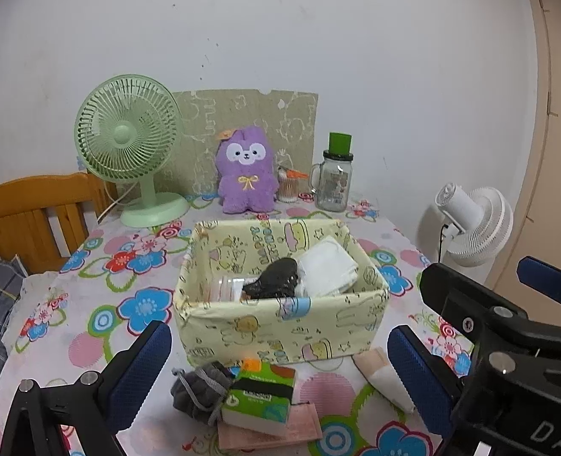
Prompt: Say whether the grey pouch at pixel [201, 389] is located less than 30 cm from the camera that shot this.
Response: yes

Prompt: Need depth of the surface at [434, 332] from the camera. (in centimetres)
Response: 29 cm

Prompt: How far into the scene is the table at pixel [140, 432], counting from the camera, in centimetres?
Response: 16 cm

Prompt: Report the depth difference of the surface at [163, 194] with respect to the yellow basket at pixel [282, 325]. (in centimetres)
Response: 41 cm

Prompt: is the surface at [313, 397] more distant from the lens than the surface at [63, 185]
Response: no

